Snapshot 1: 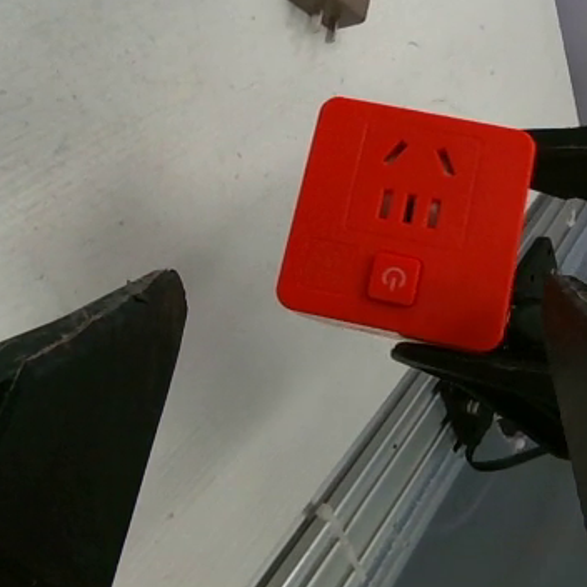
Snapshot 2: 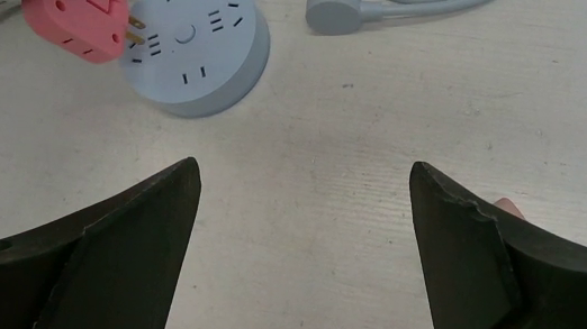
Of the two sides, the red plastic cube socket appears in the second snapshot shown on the left.
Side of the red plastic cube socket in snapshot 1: right.
